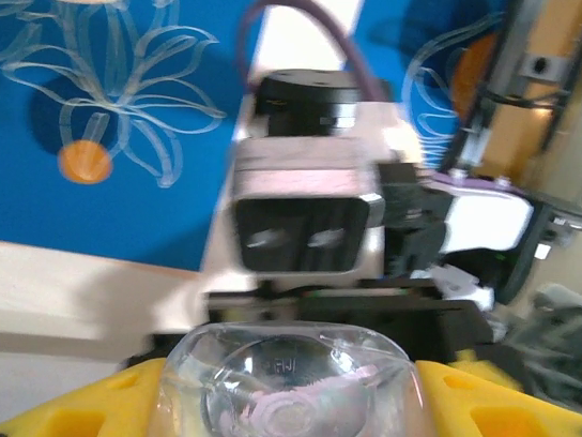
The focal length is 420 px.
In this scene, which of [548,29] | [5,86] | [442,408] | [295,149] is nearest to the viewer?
[442,408]

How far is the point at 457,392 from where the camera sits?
0.075 meters

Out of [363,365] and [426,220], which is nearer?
[363,365]

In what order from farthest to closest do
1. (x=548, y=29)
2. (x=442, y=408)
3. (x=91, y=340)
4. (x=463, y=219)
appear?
1. (x=548, y=29)
2. (x=91, y=340)
3. (x=463, y=219)
4. (x=442, y=408)

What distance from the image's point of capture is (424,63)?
2.129 feet

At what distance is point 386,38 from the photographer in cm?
62.0

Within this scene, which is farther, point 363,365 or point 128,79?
point 128,79

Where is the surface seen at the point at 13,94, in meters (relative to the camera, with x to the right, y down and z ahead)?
(-0.341, -0.152, 0.512)

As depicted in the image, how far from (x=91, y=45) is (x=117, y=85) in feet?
0.173

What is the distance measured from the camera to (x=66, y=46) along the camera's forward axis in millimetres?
513

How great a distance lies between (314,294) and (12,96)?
20.76 inches

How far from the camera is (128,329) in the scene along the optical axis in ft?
2.152

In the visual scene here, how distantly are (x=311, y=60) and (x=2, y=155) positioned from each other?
42.7cm

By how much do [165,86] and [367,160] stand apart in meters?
0.502

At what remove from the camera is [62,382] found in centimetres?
52.4

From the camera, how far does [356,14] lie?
0.597 meters

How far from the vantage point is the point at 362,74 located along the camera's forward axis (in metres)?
0.170

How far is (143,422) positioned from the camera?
2.68 inches

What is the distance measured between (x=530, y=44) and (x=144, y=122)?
59.5cm

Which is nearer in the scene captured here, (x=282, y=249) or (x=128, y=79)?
(x=282, y=249)

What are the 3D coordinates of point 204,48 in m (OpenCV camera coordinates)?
(-0.113, -0.223, 0.557)

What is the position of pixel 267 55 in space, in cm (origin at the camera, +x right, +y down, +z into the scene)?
(-3.2, -22.3, 58.1)

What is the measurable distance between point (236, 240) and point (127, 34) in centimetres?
50.7
